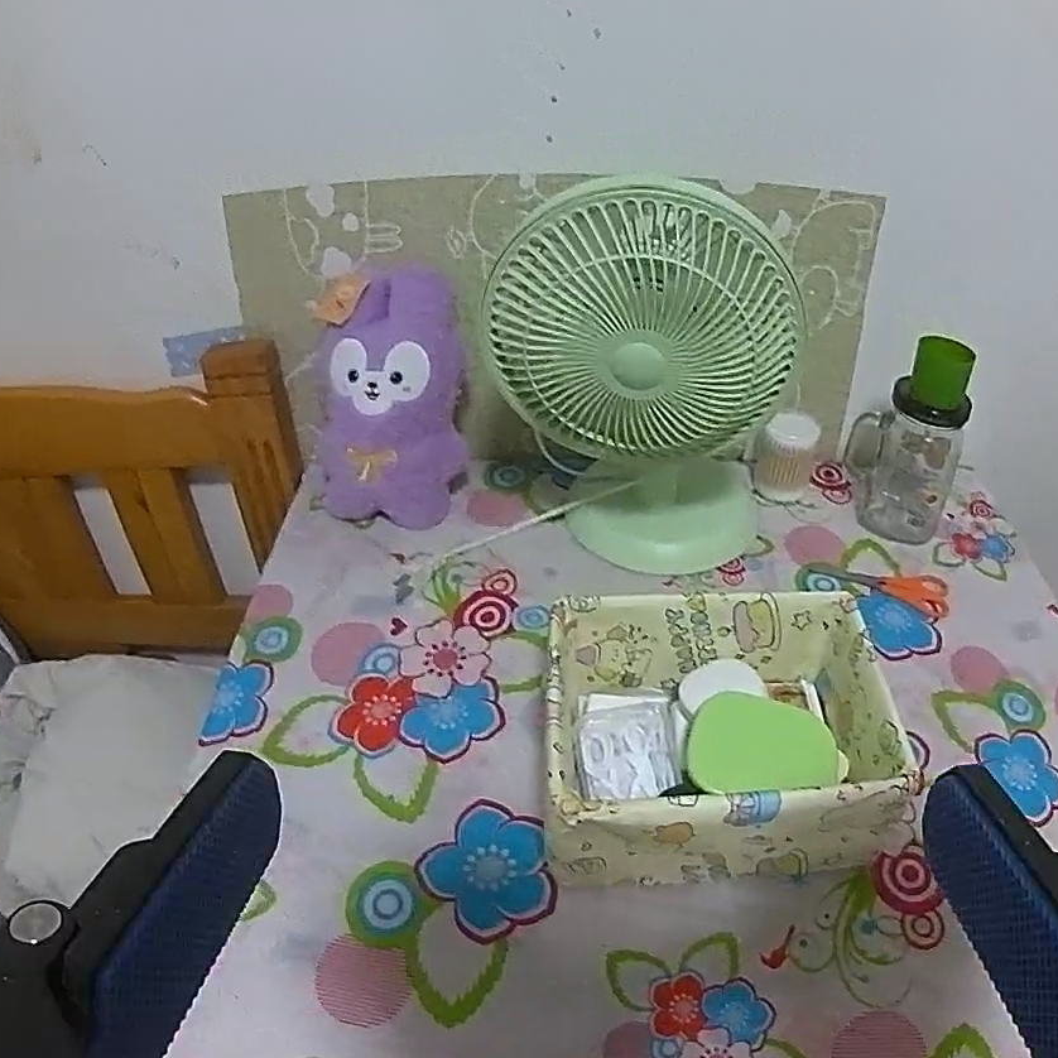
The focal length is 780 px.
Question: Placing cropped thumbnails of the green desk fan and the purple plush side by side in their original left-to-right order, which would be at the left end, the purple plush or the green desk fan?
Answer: The purple plush.

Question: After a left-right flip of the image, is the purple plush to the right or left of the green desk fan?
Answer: Right.

